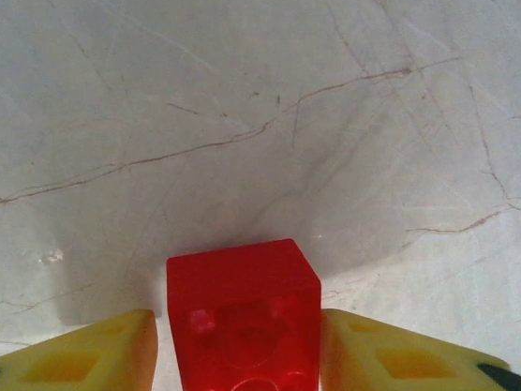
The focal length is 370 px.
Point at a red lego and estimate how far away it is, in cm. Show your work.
Location: (244, 305)
Edges: (171, 326), (320, 326)
Apparent size = 320 − 171 = 149 px
Real size ≈ 3.3 cm
Distance = focal length × real size / apparent size = 370 × 3.3 / 149 = 8.2 cm
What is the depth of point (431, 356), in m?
0.066
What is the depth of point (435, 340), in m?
0.071
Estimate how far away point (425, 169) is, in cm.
9.7
